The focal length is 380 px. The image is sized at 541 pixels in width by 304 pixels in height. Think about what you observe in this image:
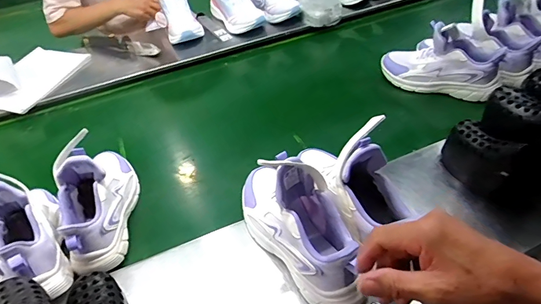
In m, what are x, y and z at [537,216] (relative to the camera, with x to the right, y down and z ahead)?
(0.396, 0.096, 0.582)

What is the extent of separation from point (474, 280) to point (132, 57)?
0.993 m

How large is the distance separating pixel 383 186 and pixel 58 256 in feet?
1.559

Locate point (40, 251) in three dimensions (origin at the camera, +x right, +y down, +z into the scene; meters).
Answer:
(-0.312, 0.135, 0.510)

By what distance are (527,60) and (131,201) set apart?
0.809m

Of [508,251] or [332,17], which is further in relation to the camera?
[332,17]

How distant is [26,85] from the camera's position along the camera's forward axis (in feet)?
3.072

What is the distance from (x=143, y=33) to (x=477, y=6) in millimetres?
1000

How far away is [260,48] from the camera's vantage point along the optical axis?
1089 millimetres

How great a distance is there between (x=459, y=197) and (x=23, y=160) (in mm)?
963

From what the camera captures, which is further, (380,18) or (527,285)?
(380,18)

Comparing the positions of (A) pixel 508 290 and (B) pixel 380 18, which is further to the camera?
(B) pixel 380 18

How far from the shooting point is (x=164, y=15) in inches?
43.19

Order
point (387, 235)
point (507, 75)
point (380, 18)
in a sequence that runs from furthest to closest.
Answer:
point (380, 18) → point (507, 75) → point (387, 235)

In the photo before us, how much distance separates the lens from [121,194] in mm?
643

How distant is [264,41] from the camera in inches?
42.60

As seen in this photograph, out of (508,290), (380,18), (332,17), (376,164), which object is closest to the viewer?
(508,290)

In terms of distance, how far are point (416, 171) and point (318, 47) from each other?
575mm

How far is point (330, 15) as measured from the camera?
42.06 inches

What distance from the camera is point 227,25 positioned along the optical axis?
3.616 feet

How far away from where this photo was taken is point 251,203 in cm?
58.1

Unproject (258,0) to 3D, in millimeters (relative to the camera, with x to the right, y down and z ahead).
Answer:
(-36, -436, 1111)

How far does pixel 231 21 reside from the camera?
3.566 feet
